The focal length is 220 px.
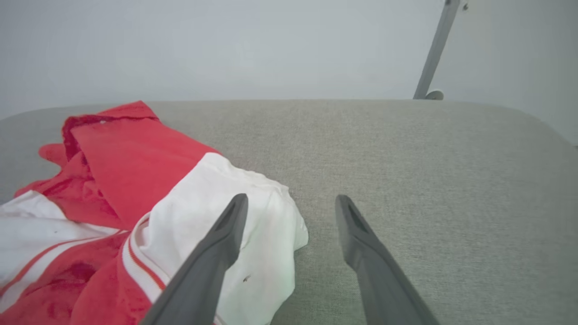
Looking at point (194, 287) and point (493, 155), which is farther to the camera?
point (493, 155)

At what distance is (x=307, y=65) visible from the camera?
0.490 metres

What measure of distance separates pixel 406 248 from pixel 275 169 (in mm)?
145

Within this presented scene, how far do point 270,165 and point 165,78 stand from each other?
0.452m

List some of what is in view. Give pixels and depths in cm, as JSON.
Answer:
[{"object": "white sleeve", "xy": [265, 235], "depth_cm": 15.6}, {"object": "grey pole", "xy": [433, 49], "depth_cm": 45.5}]

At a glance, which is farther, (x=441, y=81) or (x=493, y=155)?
(x=441, y=81)

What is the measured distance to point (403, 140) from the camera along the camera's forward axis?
0.275 m

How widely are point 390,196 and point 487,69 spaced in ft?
1.718

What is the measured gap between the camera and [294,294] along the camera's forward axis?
16.7 centimetres

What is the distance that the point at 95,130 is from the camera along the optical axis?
0.797 ft

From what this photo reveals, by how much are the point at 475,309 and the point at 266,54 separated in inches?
19.88

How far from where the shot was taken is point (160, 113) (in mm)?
371

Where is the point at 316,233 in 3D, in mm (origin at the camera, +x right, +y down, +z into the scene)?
(25, 63, 196)

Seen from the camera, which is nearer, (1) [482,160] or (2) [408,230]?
(2) [408,230]

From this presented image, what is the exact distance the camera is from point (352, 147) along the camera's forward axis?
26.9 centimetres

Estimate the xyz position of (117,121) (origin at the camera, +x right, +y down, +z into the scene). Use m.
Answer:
(-0.208, -0.050, 0.269)

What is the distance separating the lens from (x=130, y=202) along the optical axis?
178mm

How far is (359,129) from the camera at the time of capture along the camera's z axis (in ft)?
0.969
